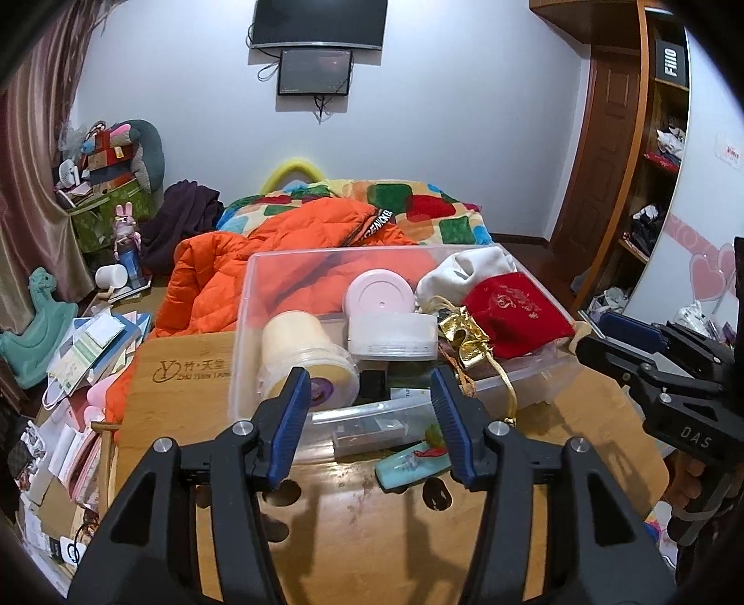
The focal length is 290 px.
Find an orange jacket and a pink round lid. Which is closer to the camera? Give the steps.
Orange jacket: at (219, 279), depth ~ 34.1 cm
Pink round lid: at (379, 291), depth ~ 23.5 cm
Depths: 23.5 < 34.1
Closer to the camera: pink round lid
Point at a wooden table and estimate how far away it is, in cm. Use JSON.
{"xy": [372, 535], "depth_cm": 13.2}
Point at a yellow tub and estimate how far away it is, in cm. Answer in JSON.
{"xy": [302, 354], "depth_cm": 15.7}
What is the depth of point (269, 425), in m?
0.077
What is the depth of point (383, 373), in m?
0.188
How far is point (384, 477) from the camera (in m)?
0.154
